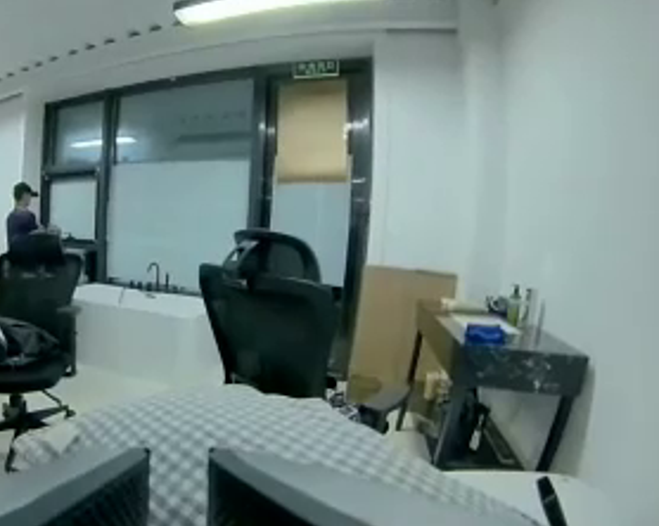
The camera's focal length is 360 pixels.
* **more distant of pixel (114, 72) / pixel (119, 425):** pixel (114, 72)
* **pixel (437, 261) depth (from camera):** 262 centimeters
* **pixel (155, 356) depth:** 235 centimeters
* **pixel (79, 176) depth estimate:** 313 centimeters
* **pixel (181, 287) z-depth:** 310 centimeters
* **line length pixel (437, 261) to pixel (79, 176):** 351 centimeters
